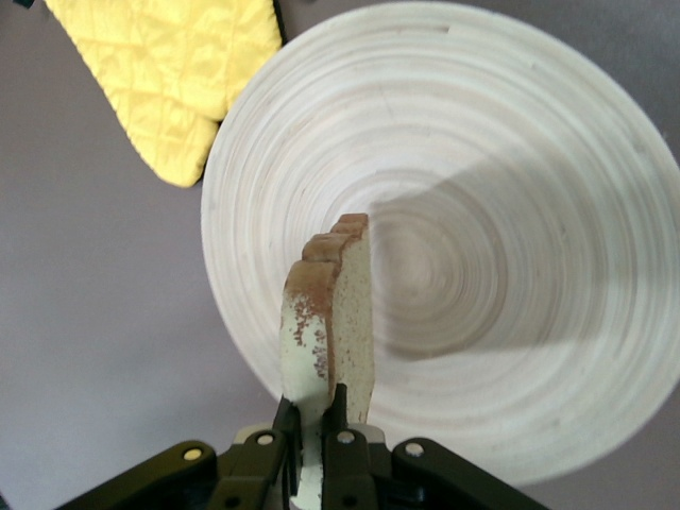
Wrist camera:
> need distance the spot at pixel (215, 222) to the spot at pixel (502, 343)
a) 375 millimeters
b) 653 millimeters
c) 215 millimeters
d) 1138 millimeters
c) 215 millimeters
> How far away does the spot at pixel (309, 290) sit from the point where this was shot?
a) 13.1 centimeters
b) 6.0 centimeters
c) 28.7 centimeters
a) 13.1 centimeters
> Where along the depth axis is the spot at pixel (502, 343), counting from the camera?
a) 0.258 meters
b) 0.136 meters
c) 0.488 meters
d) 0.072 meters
a) 0.258 meters
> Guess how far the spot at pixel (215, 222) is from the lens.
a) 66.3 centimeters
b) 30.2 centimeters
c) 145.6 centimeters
b) 30.2 centimeters
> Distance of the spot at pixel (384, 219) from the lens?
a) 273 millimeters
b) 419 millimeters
a) 273 millimeters
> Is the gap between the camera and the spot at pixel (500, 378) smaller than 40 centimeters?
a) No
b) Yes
b) Yes
